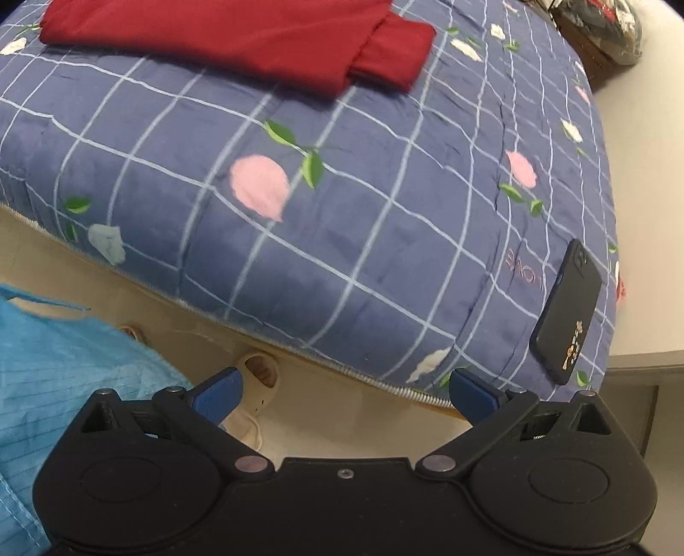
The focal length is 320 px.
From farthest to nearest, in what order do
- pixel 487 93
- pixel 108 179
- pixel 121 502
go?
pixel 487 93, pixel 108 179, pixel 121 502

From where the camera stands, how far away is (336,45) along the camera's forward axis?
234 mm

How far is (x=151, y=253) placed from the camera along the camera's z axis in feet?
0.689

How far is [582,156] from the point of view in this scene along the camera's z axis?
37.7cm

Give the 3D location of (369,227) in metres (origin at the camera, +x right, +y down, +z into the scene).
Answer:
(0.017, -0.050, 0.232)

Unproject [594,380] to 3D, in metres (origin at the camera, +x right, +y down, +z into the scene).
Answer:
(0.320, 0.110, 0.310)

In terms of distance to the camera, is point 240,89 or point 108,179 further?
point 240,89

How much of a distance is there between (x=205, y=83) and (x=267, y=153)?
0.101 m

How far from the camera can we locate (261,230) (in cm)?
21.2

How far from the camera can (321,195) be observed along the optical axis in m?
0.224

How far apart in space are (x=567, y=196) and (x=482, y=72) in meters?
0.203

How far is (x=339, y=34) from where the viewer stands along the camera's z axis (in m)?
0.237

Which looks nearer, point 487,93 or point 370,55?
point 370,55

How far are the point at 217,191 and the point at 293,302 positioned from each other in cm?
9.7

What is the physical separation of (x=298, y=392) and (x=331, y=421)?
11.1 cm

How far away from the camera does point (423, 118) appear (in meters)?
0.271

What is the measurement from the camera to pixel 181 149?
0.197 meters
